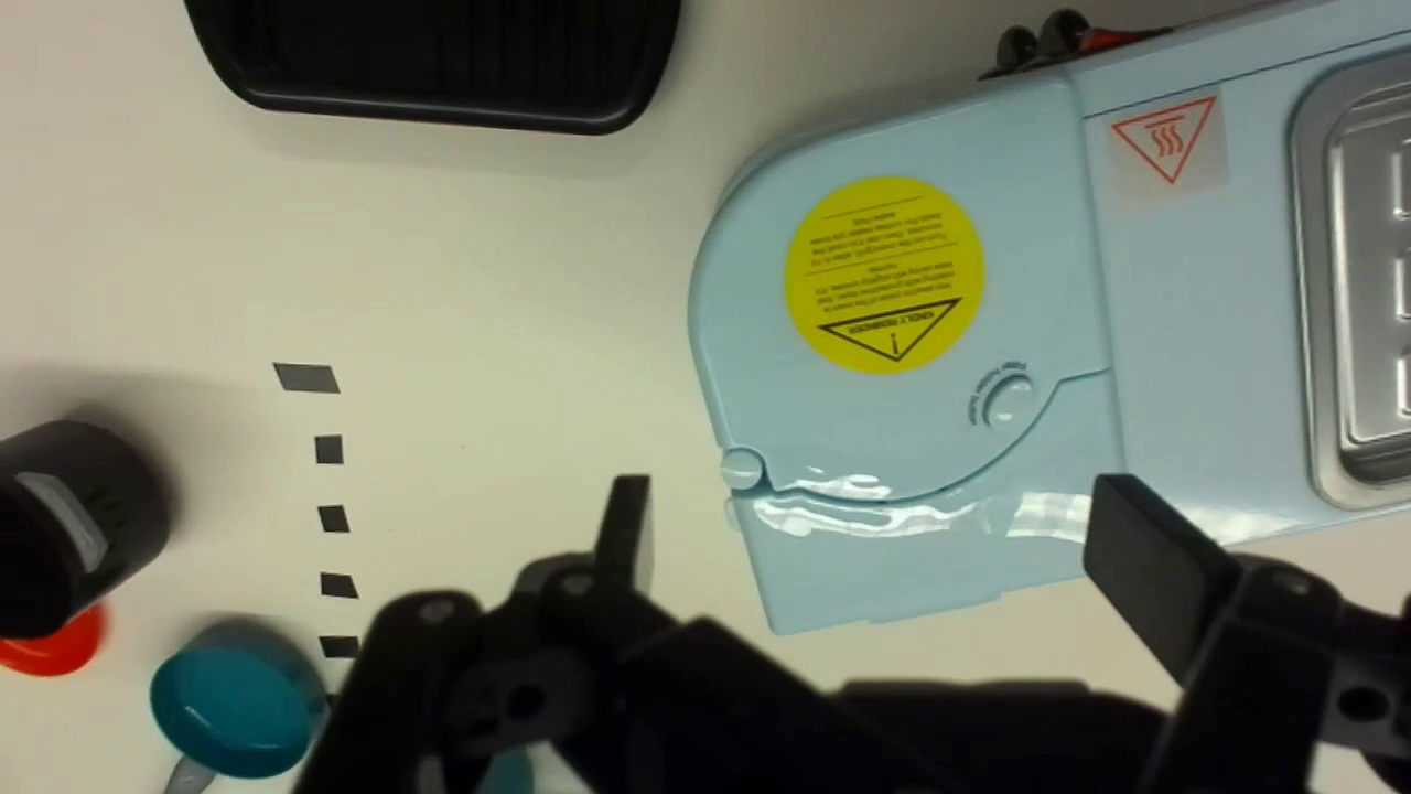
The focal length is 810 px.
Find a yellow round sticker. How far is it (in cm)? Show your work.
Pixel: (883, 277)
Edge pixels: (784, 275), (984, 275)
Span in the image = 984 - 784 = 200 px
Actual span ≈ 6.4 cm
Distance = focal length × actual span / span in the image = 810 × 6.4 / 200 = 25.9 cm
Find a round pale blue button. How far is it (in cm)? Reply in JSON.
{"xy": [1008, 401], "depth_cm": 27.2}
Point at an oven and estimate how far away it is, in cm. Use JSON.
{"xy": [1169, 266], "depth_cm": 26.2}
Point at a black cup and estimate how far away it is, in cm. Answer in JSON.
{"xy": [78, 530], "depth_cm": 46.2}
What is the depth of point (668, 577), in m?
0.545
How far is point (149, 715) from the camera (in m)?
0.604
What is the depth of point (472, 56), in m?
0.441
